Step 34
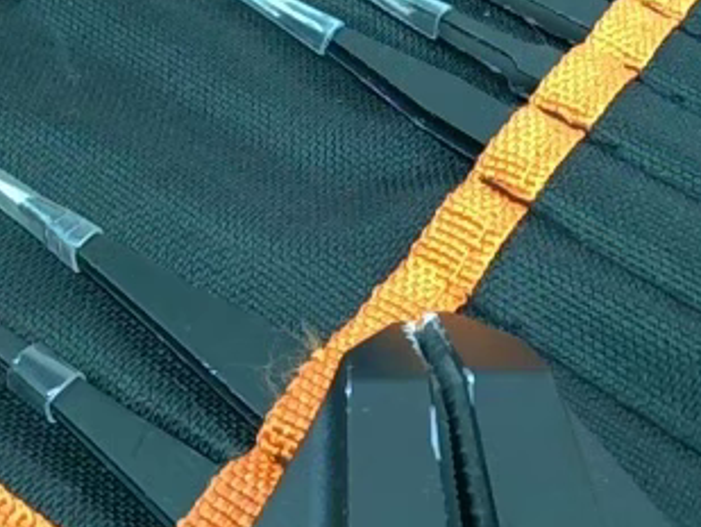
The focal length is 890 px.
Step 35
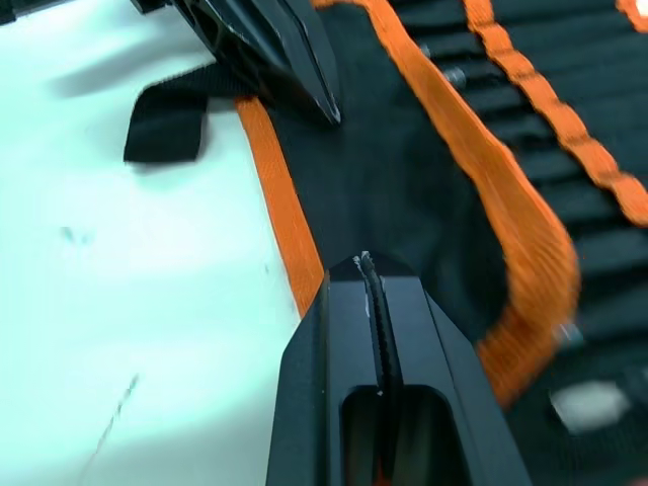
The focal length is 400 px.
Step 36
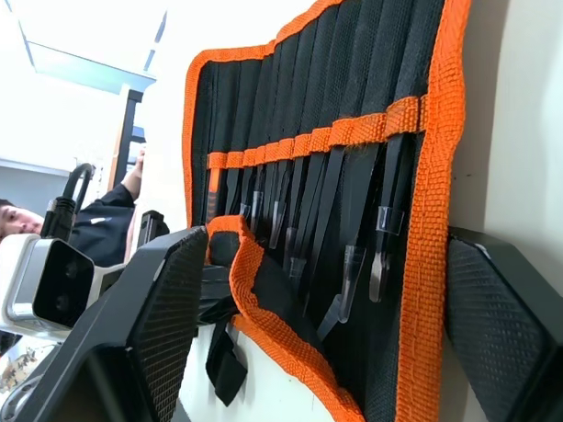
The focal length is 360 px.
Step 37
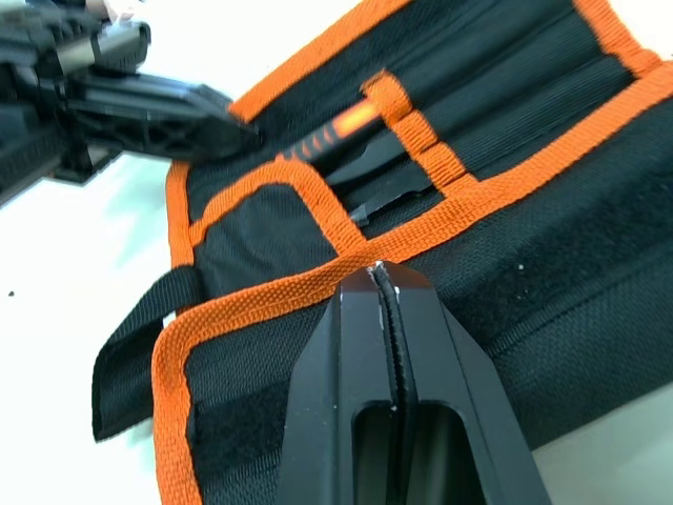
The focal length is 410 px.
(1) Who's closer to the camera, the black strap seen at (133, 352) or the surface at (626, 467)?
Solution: the surface at (626, 467)
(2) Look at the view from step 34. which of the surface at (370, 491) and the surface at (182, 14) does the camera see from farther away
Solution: the surface at (182, 14)
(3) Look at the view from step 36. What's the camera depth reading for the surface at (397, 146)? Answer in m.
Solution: 0.100 m
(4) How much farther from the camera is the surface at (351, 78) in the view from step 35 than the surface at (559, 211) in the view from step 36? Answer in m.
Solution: 0.062 m
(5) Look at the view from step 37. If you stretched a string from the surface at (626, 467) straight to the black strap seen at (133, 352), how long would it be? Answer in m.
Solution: 0.128 m
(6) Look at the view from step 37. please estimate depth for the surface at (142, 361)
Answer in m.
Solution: 0.121 m
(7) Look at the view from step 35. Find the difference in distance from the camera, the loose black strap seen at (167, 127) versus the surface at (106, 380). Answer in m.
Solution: 0.033 m
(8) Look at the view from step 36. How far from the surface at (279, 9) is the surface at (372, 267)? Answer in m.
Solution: 0.138 m
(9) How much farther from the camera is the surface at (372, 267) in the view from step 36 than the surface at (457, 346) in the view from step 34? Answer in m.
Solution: 0.022 m
